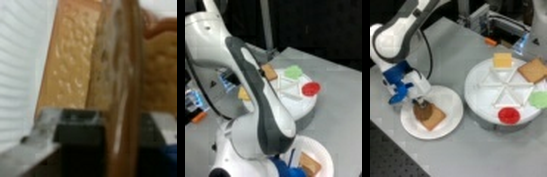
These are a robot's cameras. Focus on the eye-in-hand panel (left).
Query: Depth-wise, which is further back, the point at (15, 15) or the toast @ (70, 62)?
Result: The point at (15, 15)
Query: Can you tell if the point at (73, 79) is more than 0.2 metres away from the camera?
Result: No
